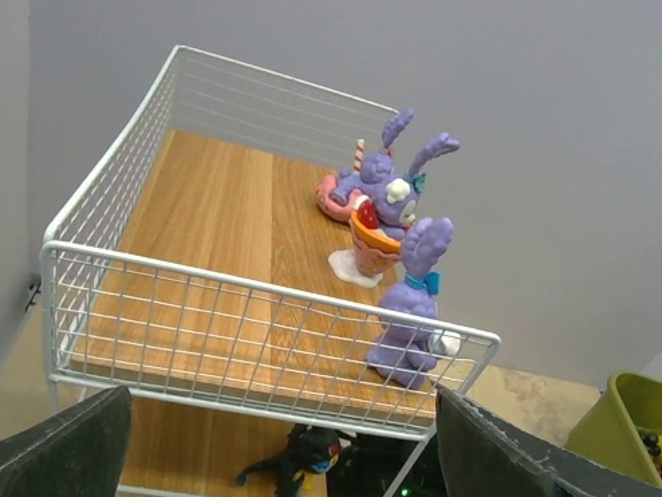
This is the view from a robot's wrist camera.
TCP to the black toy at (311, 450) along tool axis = 10 centimetres.
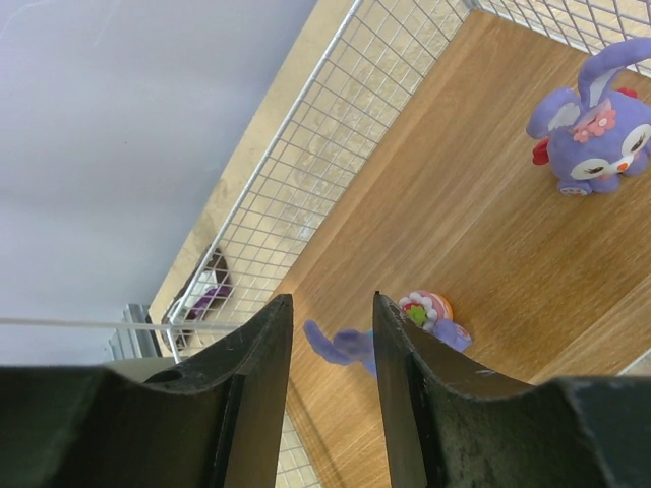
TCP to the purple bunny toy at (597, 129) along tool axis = 4 centimetres.
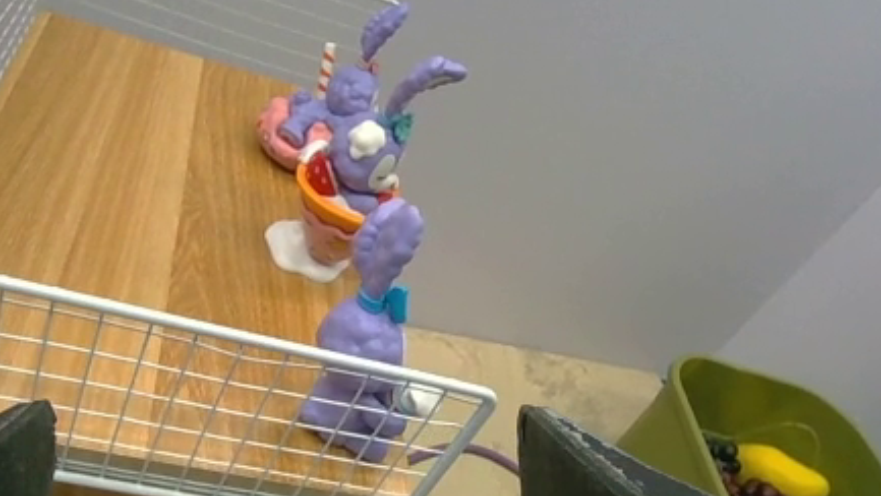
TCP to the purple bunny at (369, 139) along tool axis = 16 centimetres.
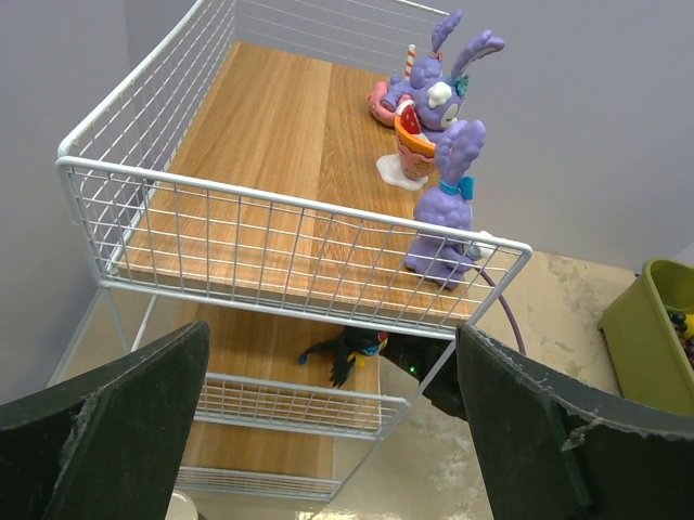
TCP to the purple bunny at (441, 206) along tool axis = 9 centimetres.
